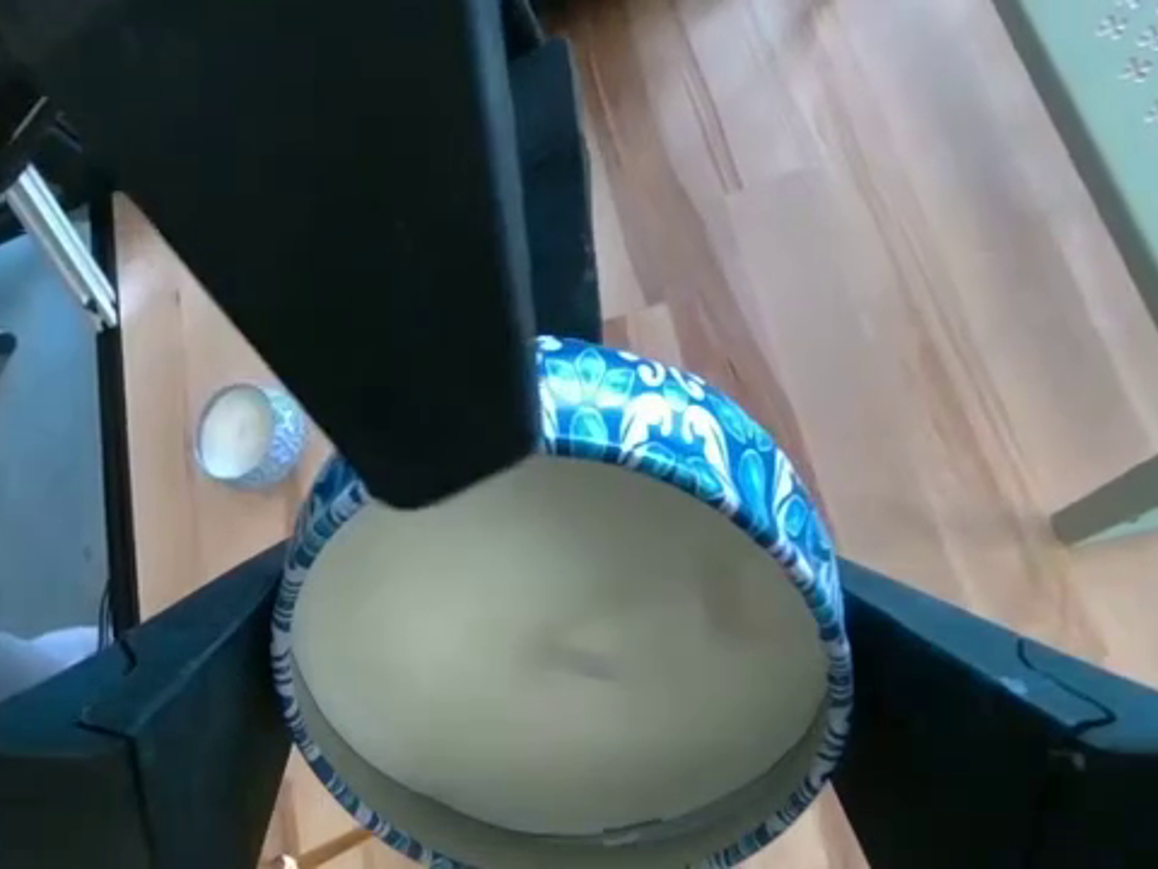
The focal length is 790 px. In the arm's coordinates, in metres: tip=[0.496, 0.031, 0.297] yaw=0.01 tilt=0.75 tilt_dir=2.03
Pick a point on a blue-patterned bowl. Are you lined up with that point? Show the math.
Blue-patterned bowl: pixel (568, 602)
Going straight down, the gripper lands at: (558, 569)
Error right in the image ≈ 0.003 m
Error up in the image ≈ -0.005 m
Image right, in the arm's axes = (cos(yaw), sin(yaw)) = (cos(0.01), sin(0.01)) = (1.000, 0.010)
Image up, in the arm's axes = (-sin(yaw), cos(yaw)) = (-0.010, 1.000)
Move = error right × image right + error up × image up = 0.003 × (1.000, 0.010) + (-0.005) × (-0.010, 1.000) = (0.003, -0.005) m
Target = tip + move = (0.496, 0.031) + (0.003, -0.005) = (0.499, 0.026) m
Length of the move = √(0.003² + (-0.005)²) = 0.006 m
Lined up (within 0.02 m)? 0.006 < 0.02, so yes
